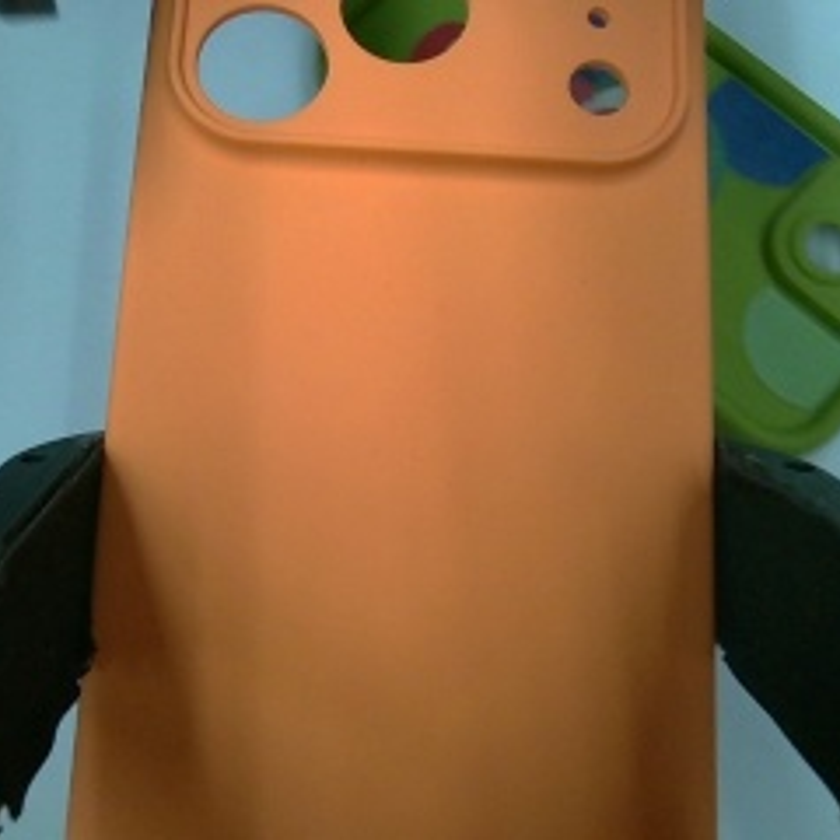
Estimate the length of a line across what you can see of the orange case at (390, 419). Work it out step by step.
Real size ≈ 6.6 cm
Edge pixels: (110, 419), (708, 419)
Size in the image = 708 - 110 = 598 px
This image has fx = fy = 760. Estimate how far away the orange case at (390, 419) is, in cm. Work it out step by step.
Depth = focal length · real size / size in the image = 760 · 6.6 / 598 = 8.4 cm
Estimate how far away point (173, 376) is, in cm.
8.4
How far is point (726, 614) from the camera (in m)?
0.080
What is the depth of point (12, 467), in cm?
8.0
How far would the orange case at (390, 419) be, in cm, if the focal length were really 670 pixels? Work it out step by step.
Depth = focal length · real size / size in the image = 670 · 6.6 / 598 = 7.4 cm
